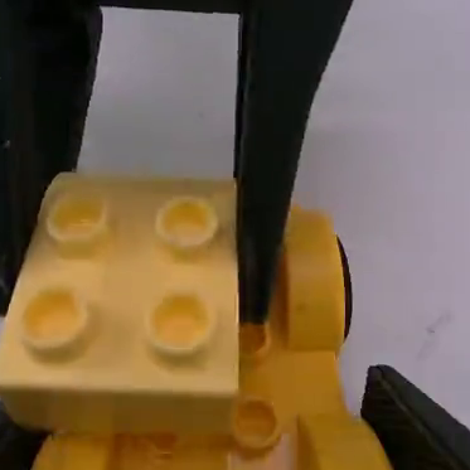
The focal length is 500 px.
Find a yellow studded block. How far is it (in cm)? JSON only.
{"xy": [119, 343], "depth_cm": 6.8}
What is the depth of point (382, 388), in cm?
8.4
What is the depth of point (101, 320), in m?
0.07
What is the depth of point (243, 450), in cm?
8.3
